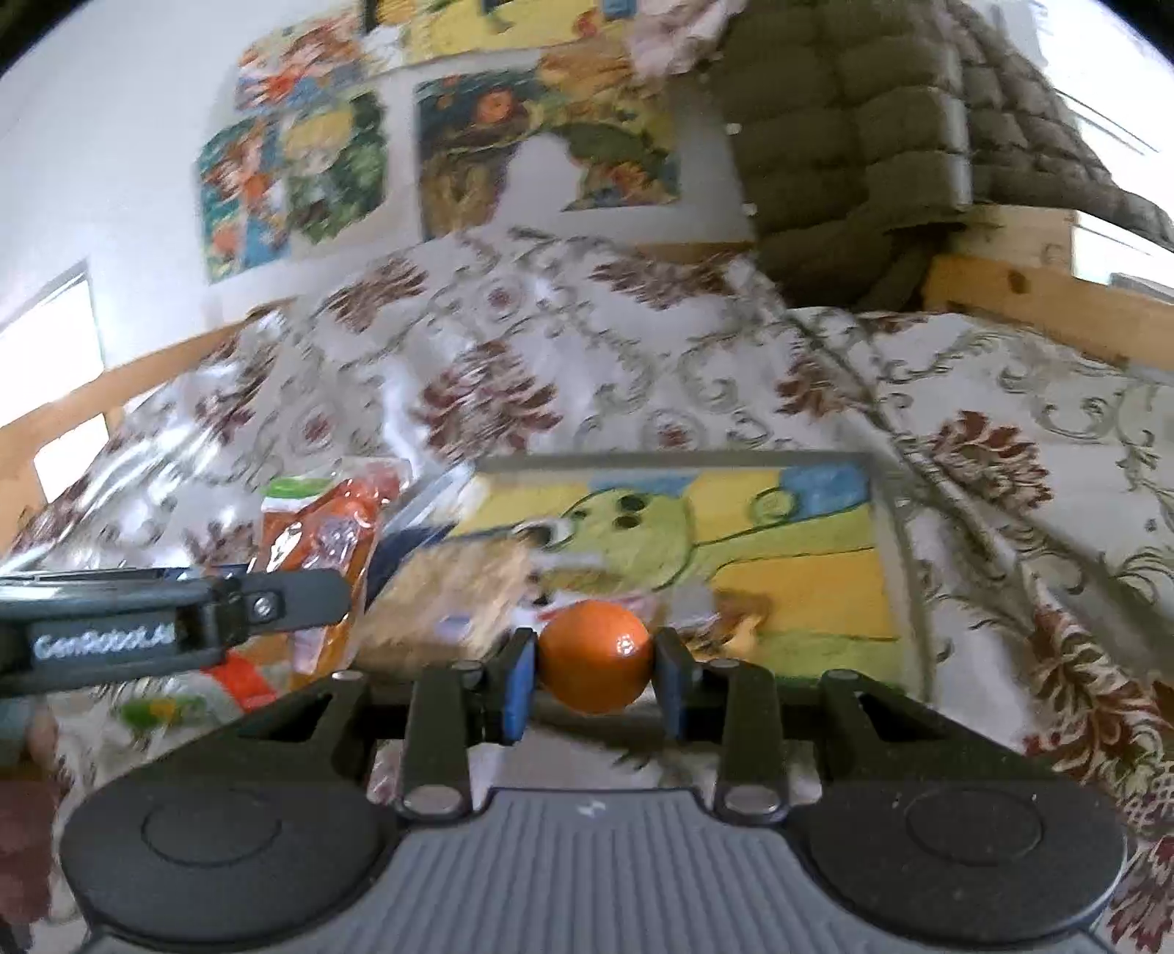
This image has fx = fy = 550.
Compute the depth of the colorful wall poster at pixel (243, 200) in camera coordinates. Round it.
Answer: 35 inches
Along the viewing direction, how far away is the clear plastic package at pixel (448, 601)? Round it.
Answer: 10 inches
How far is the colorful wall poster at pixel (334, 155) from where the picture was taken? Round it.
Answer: 34 inches
